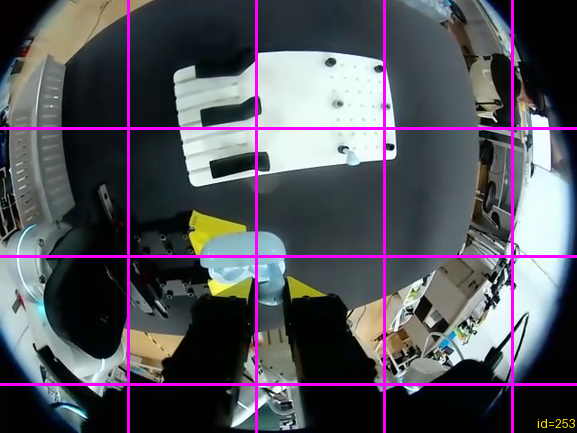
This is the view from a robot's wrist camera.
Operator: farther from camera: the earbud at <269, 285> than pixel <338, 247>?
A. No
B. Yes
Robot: A. No
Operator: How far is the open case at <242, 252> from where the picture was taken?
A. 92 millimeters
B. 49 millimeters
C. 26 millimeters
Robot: A. 92 millimeters
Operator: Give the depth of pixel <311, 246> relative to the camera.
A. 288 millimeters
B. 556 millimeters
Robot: A. 288 millimeters
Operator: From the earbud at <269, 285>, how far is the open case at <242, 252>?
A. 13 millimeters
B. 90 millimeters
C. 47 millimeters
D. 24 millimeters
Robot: D. 24 millimeters
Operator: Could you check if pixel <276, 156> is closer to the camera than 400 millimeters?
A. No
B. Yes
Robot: B. Yes
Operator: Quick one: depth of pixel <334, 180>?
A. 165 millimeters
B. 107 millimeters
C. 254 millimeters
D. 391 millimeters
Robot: C. 254 millimeters
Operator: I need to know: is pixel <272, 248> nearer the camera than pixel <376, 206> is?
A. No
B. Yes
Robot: B. Yes
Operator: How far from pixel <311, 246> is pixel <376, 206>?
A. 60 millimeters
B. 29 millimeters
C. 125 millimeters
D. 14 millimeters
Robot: C. 125 millimeters
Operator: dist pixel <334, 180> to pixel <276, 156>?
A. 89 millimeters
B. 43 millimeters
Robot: A. 89 millimeters
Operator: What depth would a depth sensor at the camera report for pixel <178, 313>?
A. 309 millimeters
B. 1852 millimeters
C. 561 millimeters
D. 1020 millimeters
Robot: A. 309 millimeters
